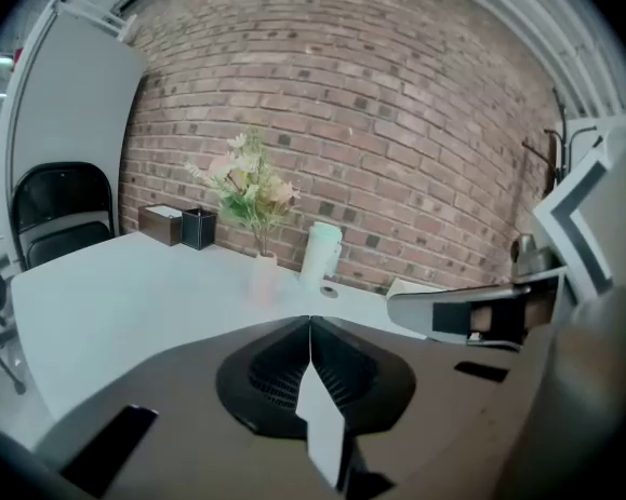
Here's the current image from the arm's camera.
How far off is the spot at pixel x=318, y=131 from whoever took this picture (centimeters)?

41.8

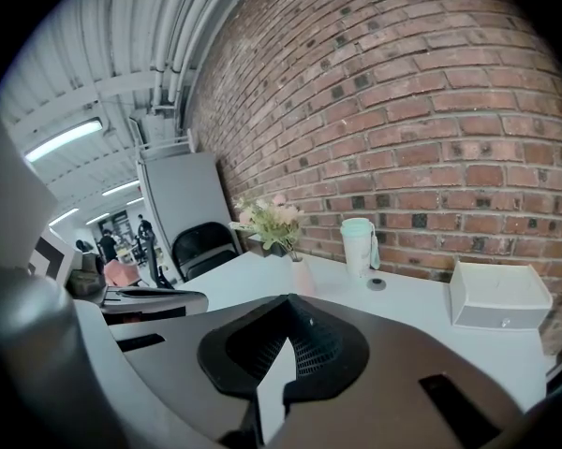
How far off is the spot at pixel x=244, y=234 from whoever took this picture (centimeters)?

116.6

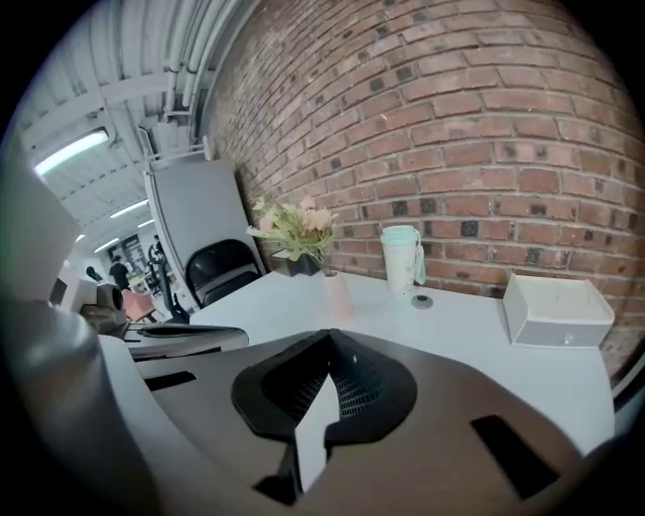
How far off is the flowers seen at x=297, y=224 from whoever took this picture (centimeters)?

28.8

